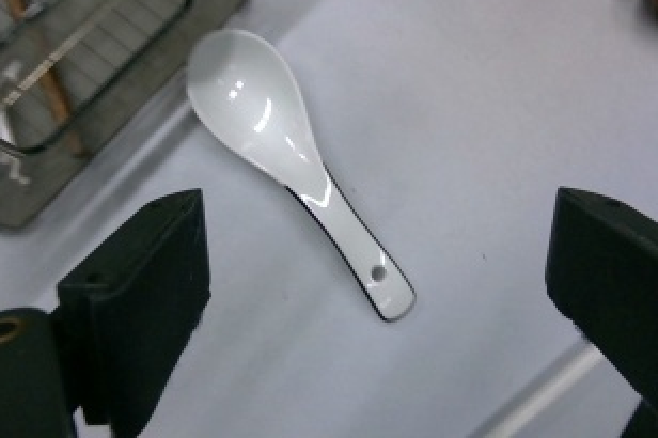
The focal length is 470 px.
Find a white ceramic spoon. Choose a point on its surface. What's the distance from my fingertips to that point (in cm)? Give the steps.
Where the fingertips would meet: pixel (380, 212), depth ≈ 11.4 cm
White ceramic spoon: pixel (298, 165), depth ≈ 19.4 cm
Ahead = object depth − fingertip depth = 19.4 − 11.4 = 8.0 cm
Right of the fingertips ≈ -2.8 cm
Down from the fingertips ≈ -1.4 cm
Distance = √(ahead² + right² + down²) = √(8.0² + (-2.8)² + (-1.4)²) = 8.6 cm
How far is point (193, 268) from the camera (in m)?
0.089
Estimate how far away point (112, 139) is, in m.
0.196
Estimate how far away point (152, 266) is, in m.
0.074
